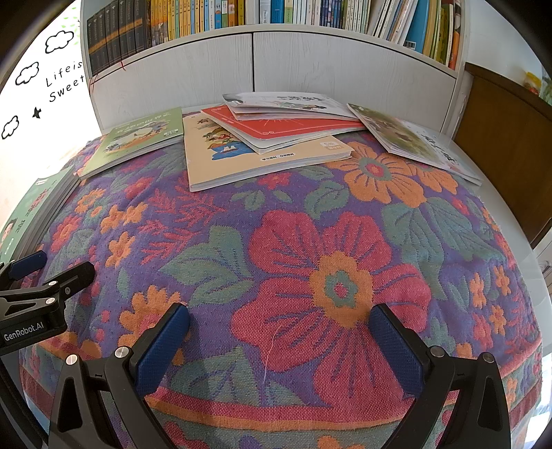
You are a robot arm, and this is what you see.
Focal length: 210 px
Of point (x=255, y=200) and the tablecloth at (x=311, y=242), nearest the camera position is the tablecloth at (x=311, y=242).
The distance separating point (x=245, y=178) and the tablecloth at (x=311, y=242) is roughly 0.085 meters.
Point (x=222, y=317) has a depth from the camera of 0.105 meters.
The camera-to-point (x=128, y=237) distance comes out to 0.139 meters.
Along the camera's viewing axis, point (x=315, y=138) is 0.206 meters out.
